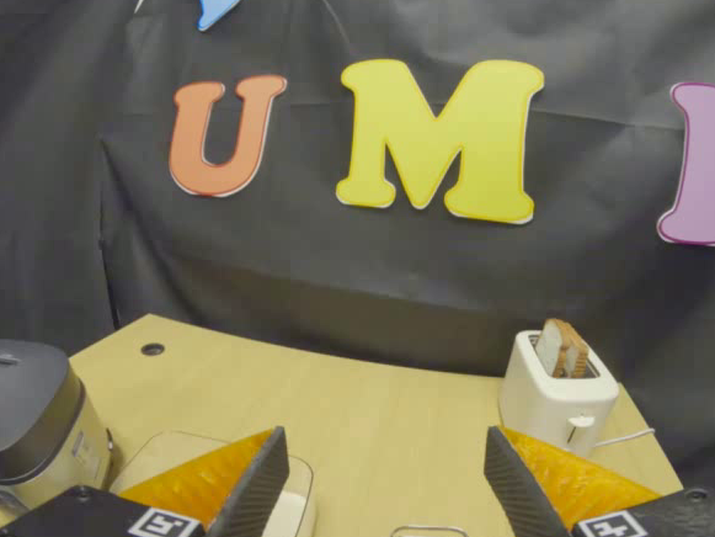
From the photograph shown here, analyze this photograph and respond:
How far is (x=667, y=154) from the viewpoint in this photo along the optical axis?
1.509 ft

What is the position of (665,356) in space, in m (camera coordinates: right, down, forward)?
(0.540, 0.169, 0.543)

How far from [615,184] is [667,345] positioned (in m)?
0.33

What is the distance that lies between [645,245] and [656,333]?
0.598 feet

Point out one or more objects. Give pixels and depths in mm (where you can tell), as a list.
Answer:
- white toaster (559, 395): 407 mm
- rice container (291, 527)
- cooker (14, 410)

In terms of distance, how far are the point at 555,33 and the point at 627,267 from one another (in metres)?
0.46

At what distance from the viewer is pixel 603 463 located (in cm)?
43.3

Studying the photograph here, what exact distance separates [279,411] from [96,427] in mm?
313

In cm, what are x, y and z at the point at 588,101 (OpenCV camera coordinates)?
(35.7, -30.5, 51.0)

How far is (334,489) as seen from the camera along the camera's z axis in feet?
1.43

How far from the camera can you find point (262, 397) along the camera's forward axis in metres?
0.65

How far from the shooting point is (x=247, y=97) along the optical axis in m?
0.79

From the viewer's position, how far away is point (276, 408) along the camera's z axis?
0.62m

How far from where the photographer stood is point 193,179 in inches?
34.35

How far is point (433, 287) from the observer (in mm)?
684

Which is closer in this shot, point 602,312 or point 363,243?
point 602,312

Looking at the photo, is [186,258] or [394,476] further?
[186,258]

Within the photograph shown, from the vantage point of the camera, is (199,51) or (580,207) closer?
(580,207)
